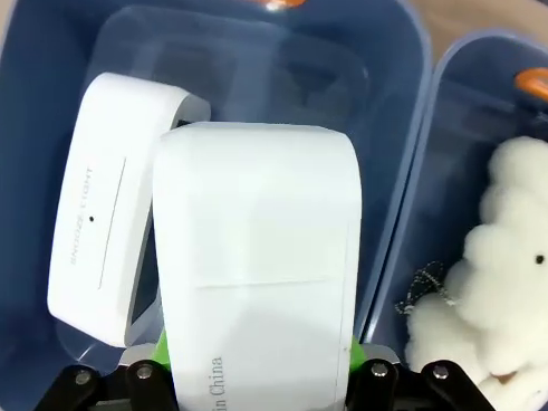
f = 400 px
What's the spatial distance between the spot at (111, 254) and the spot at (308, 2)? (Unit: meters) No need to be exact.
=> 0.16 meters
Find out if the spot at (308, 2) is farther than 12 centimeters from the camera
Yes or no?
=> yes
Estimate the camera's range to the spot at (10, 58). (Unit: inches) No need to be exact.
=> 6 inches
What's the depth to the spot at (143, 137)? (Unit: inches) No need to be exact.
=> 7 inches
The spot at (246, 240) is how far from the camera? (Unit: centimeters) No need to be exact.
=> 8 centimeters
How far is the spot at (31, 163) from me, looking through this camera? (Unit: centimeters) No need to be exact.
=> 21 centimeters
